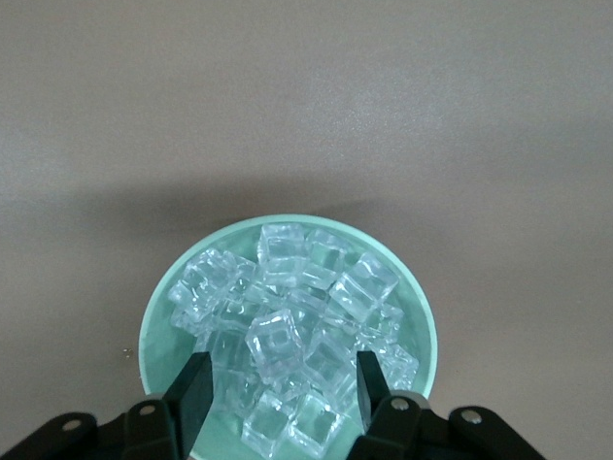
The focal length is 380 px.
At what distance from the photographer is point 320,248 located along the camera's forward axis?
0.172m

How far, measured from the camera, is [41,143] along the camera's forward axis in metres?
0.200

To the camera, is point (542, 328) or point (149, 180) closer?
point (149, 180)

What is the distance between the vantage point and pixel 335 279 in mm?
177

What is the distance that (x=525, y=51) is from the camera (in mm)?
197

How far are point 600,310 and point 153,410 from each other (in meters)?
0.251

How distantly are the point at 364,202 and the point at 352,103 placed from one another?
0.176 ft

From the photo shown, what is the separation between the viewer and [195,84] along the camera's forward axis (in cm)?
19.7

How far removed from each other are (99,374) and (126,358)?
0.065 ft

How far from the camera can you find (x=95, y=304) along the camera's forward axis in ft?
0.711

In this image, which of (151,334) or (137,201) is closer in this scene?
(151,334)

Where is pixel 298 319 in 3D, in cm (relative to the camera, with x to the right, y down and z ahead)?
(-0.4, 4.4, 18.4)

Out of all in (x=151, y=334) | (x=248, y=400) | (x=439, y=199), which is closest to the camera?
(x=151, y=334)

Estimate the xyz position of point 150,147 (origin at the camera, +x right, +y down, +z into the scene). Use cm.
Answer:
(-8.4, -4.4, 20.2)

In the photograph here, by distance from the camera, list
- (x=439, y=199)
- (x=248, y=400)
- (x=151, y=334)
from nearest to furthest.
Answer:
(x=151, y=334) → (x=248, y=400) → (x=439, y=199)

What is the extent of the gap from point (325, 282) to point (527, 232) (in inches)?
4.96

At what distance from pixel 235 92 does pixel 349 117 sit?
2.42 inches

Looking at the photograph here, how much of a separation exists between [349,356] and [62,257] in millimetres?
168

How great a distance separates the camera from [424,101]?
20.0cm

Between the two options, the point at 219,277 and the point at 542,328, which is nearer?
the point at 219,277

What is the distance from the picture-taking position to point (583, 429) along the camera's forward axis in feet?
0.785

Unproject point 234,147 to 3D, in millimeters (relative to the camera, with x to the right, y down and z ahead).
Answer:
(-39, -44, 203)

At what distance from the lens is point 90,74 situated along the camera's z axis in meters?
0.194
